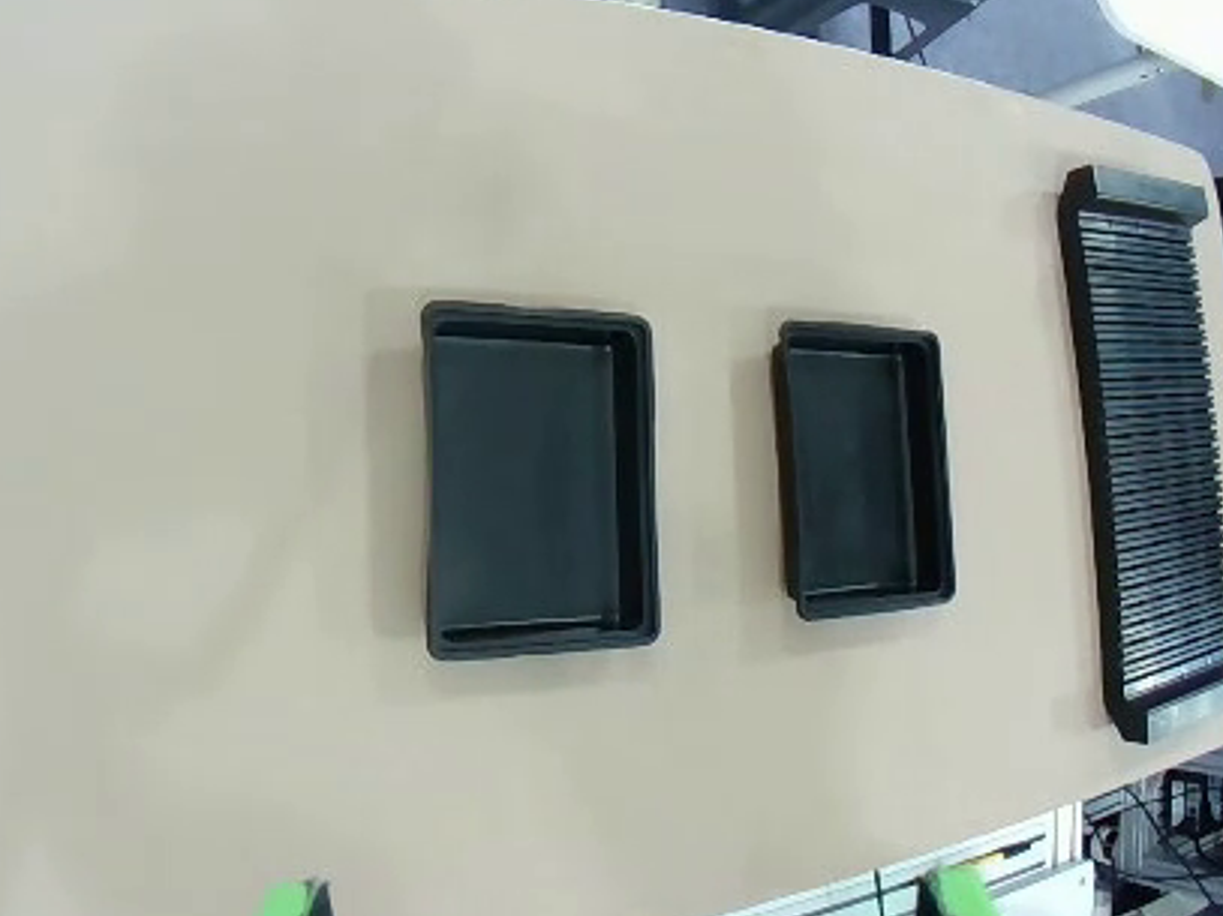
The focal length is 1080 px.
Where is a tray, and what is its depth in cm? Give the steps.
Location: (542, 560)
Edge pixels: (432, 482), (651, 479)
Size in the image = sqrt((651 - 432)**2 + (482 - 479)**2) = 219 px
Actual size ~ 12.6 cm
Distance from the camera = focal length * actual size / size in the image = 1080 * 12.6 / 219 = 62.1 cm
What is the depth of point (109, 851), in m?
0.507
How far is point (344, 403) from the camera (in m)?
0.564
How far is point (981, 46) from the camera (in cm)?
198.5
